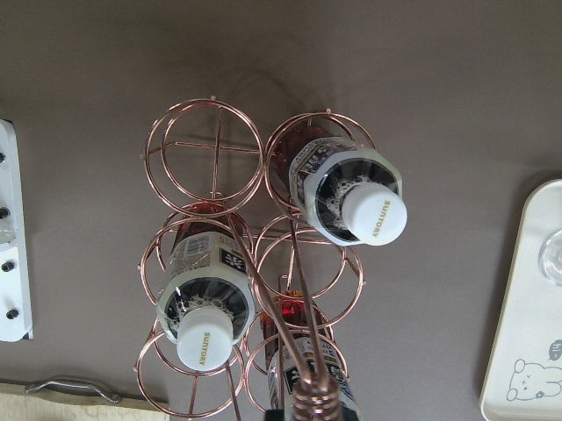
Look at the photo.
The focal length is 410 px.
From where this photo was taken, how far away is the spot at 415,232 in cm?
43.5 cm
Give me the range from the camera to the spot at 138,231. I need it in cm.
44.3 cm
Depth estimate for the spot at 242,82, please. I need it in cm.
39.5 cm
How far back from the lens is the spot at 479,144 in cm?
40.6 cm
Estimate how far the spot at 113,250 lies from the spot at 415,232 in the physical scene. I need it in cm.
32.9 cm
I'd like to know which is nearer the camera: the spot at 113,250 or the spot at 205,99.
the spot at 205,99
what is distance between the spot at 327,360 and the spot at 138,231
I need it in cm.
24.1 cm
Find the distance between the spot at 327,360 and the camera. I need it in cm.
34.3 cm
